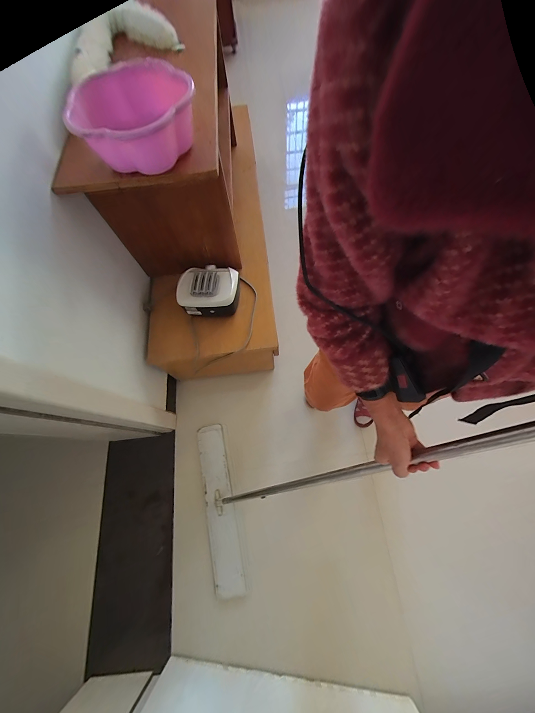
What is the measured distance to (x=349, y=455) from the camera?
3.484 feet

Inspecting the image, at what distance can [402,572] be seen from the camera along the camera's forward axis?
1046 mm

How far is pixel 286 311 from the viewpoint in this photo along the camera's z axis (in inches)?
46.11

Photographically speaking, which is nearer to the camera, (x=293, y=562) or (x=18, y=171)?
(x=18, y=171)

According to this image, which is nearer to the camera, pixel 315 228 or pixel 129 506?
pixel 315 228

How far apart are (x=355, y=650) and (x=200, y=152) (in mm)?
1625

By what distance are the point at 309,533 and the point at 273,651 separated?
368 millimetres

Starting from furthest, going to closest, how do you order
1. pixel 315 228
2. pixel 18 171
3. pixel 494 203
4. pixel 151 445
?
pixel 151 445, pixel 18 171, pixel 315 228, pixel 494 203

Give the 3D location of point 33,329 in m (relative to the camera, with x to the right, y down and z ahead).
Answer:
(-0.844, -0.098, 0.926)

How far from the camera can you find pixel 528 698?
82.0 centimetres

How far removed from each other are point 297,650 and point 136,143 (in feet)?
5.042

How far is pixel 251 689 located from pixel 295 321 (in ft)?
4.147

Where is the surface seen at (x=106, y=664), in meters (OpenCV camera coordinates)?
(-0.537, 1.029, 0.856)

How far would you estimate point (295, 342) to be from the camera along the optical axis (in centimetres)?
118.0

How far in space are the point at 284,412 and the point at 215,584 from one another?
67.8 centimetres

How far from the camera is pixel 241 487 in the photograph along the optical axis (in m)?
1.038

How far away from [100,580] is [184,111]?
4.700 feet

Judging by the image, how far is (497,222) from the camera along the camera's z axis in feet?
0.399

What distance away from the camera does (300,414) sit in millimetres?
1161

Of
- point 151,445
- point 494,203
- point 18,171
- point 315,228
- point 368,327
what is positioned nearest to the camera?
point 494,203

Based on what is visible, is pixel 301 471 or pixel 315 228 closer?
pixel 315 228

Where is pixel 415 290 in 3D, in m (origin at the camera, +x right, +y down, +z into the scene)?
(0.132, -0.059, 0.229)

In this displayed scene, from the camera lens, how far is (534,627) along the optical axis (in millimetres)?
925
